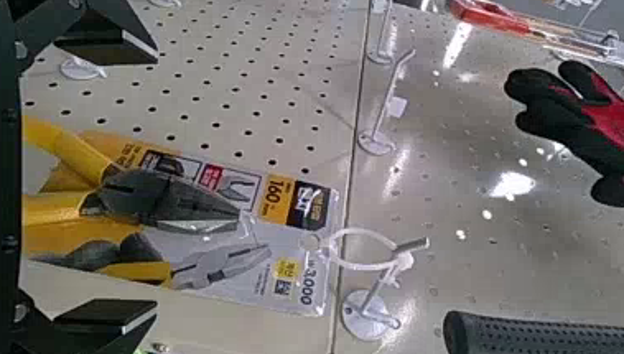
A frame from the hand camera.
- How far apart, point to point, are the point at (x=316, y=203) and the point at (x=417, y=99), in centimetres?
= 28.0
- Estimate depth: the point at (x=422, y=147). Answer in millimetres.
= 358
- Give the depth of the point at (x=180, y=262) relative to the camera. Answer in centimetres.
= 15.7
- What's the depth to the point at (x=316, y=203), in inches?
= 7.3
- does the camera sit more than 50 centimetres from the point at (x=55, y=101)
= nope
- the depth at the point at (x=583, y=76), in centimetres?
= 30.1
